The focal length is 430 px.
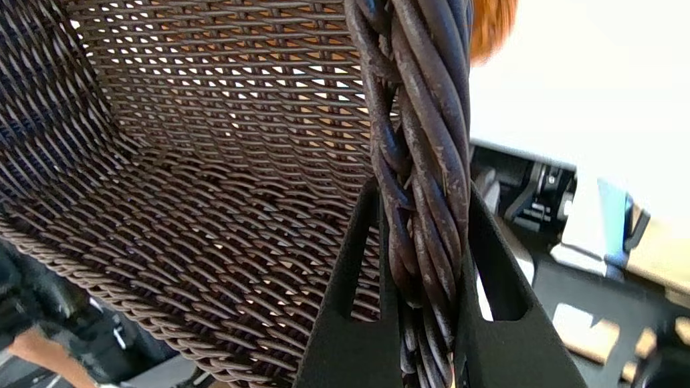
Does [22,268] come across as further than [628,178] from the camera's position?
Yes

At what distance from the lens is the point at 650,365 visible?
328 mm

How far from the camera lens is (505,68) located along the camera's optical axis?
33.6cm

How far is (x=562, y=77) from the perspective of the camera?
12.35 inches

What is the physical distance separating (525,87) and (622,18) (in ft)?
0.255

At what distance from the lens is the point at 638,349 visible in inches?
13.44

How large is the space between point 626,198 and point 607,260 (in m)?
0.059

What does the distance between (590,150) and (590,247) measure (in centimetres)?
8.6

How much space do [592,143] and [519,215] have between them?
8.7 centimetres

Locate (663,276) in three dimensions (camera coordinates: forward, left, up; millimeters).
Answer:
(329, -258, -67)

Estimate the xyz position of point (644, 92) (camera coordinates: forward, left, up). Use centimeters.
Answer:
(28.6, -20.9, 7.1)

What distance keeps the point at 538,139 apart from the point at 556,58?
65mm

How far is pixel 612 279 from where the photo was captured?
0.336 metres

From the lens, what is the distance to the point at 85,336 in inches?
22.19

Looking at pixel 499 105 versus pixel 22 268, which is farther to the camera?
pixel 22 268

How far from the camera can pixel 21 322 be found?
1.679 ft

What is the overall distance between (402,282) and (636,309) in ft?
1.085

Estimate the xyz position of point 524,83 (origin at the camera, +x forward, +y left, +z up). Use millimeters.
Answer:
(332, -142, 87)

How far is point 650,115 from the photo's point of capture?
291mm

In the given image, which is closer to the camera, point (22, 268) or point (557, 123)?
point (557, 123)

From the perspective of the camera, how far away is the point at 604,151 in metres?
0.318
